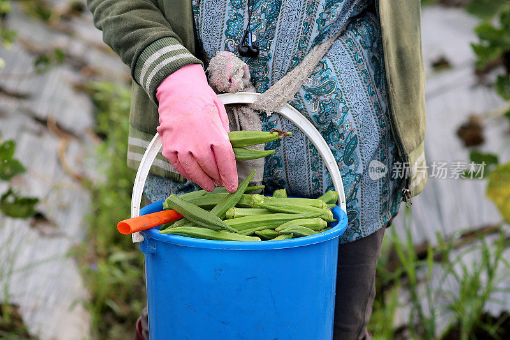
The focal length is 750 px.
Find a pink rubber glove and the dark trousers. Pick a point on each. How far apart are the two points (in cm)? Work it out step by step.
Pink rubber glove: pixel (196, 129), depth ≈ 95.6 cm
Dark trousers: pixel (356, 287), depth ≈ 115.5 cm
Offset in the image plane ≈ 32.9 cm
Depth offset = 115.5 - 95.6 = 19.9 cm
Distance = √(offset in the image plane² + depth offset²) = √(32.9² + 19.9²) = 38.5 cm
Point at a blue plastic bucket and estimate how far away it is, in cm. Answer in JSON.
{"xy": [241, 286], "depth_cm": 93.5}
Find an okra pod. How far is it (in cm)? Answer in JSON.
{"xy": [208, 234], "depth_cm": 97.6}
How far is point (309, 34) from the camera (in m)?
1.06
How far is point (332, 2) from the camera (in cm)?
104.7
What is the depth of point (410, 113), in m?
1.09
